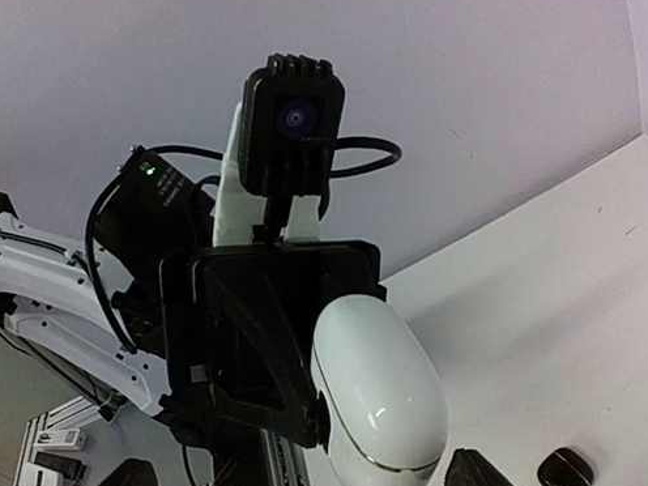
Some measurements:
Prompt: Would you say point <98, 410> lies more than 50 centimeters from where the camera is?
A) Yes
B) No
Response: A

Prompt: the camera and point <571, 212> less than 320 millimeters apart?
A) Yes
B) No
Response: B

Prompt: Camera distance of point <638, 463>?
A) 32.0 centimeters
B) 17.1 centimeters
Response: A

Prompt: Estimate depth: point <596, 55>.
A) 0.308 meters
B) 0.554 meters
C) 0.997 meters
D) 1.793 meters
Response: B

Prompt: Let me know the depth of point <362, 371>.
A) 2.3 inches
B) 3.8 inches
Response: B

